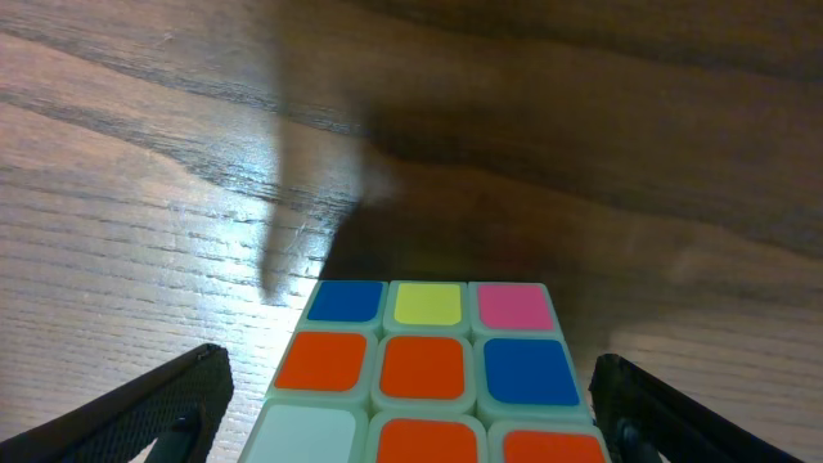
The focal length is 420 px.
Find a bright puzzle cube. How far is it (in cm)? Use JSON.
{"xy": [435, 354], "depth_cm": 7.8}
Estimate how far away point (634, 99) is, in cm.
8.0
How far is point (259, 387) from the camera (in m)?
0.126
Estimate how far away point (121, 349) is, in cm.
12.2
